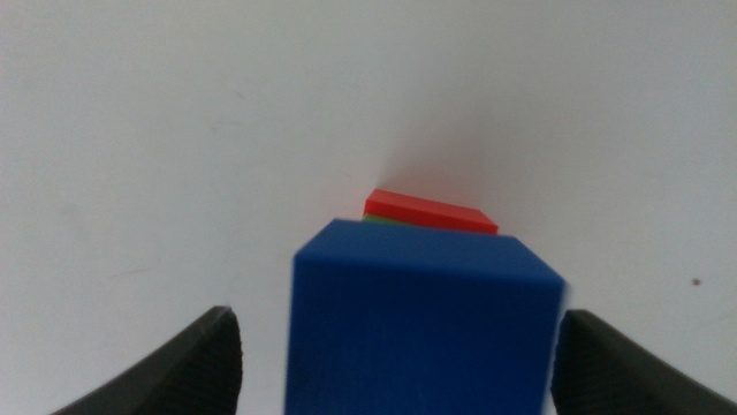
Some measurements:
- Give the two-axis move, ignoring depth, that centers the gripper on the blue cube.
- Right 0.8 cm and up 0.9 cm
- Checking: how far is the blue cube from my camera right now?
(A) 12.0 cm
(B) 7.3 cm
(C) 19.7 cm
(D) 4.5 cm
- (A) 12.0 cm
